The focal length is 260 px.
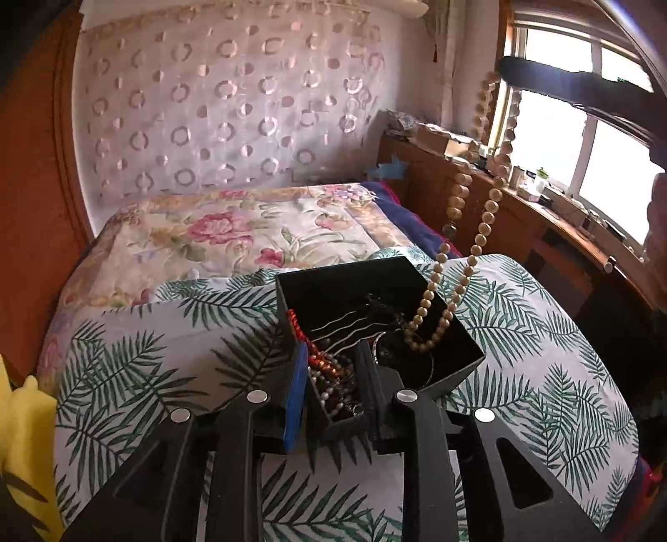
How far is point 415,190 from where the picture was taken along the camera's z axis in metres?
1.73

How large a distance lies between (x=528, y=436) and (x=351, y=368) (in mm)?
192

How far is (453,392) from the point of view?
0.646ft

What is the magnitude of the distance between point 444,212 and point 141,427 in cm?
175.3

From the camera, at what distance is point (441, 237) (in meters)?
1.01

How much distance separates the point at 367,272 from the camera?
233 millimetres

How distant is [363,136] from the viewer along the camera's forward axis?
1.86m

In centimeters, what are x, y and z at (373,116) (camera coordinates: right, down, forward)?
(33.2, -138.4, 177.2)

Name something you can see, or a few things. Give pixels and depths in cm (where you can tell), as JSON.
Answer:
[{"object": "floral quilt", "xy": [234, 238], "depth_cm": 85.0}, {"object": "necklace", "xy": [456, 202]}, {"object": "open black jewelry box", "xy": [455, 371]}, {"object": "palm-leaf printed cloth", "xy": [542, 334], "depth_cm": 25.9}]

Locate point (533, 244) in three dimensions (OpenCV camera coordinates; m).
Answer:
(1.021, -0.198, 1.002)

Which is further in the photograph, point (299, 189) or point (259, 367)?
point (299, 189)

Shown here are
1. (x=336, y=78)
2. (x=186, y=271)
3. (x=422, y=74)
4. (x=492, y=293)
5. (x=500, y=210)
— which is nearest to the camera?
(x=492, y=293)

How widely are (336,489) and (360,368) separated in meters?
0.11

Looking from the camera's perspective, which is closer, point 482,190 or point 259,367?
point 259,367

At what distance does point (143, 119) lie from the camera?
1.11 metres

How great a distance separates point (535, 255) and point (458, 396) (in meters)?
1.25

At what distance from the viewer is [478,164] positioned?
1.44 meters

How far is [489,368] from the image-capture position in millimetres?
217
